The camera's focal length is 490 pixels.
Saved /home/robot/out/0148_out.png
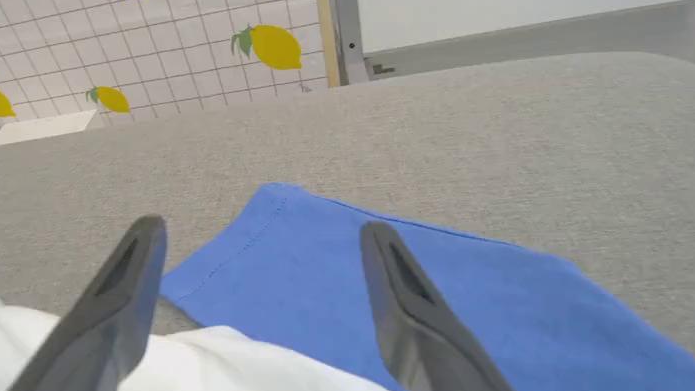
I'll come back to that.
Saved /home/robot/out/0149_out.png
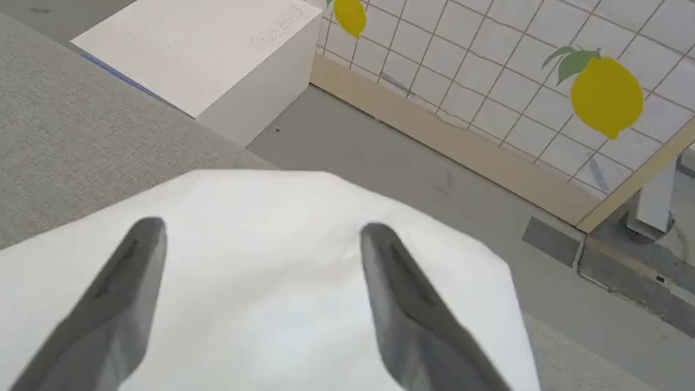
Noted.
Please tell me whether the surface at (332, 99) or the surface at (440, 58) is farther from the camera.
The surface at (332, 99).
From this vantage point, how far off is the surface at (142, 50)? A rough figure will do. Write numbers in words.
Twenty-four inches.
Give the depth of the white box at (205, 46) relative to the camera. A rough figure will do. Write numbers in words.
Twenty-five inches.
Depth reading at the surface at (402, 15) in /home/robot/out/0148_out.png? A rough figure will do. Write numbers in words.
Forty-one inches.
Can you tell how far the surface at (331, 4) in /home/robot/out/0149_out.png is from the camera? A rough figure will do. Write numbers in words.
Twenty-nine inches.
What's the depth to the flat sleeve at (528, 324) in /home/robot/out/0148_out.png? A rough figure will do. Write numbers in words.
Eight inches.
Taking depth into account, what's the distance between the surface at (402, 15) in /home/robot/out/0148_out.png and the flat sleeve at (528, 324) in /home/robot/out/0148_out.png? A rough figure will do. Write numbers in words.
Thirty-seven inches.
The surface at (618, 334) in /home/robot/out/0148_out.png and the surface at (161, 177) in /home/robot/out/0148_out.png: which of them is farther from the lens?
The surface at (161, 177) in /home/robot/out/0148_out.png.
